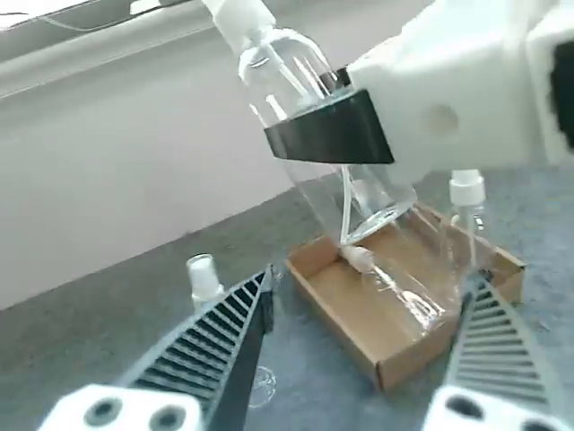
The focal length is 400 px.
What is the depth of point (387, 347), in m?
0.341
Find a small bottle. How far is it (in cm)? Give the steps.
Pixel: (204, 281)
Edges: (191, 284), (217, 275)
Apparent span = √((217 - 191)² + (284 - 275)²) = 28 px
Actual span ≈ 1.8 cm
Distance = focal length · actual span / apparent span = 400 · 1.8 / 28 = 25.7 cm
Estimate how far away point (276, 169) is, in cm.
55.6
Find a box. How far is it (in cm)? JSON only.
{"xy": [430, 355], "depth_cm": 31.8}
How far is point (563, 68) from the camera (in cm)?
7.1
